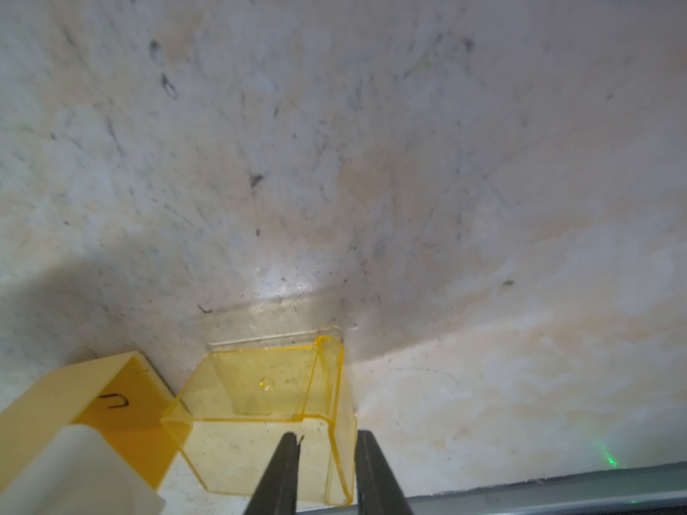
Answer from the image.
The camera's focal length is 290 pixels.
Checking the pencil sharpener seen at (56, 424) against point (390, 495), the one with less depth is point (390, 495).
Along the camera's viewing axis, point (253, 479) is 0.100 m out.
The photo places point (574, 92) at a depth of 0.068 m.
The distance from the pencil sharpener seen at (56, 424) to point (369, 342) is 0.107 m.
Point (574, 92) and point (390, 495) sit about 0.092 m from each other.
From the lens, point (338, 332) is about 0.102 m away.
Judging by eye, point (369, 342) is 0.103 m from the camera.
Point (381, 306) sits 0.096 m from the camera.
